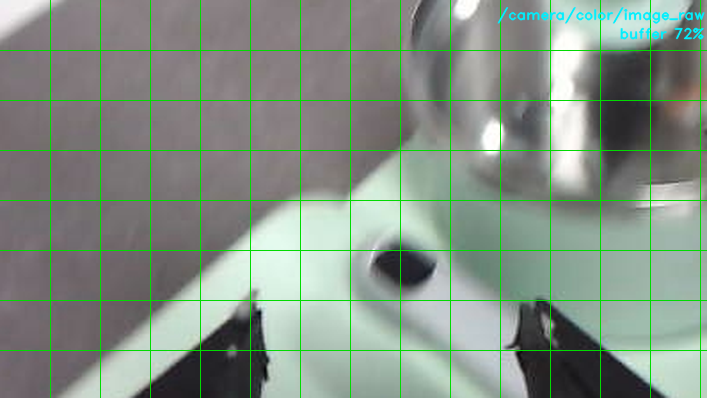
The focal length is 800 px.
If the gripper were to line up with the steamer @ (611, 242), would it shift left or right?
right
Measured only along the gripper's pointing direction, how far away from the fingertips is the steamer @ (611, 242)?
approx. 13.1 cm
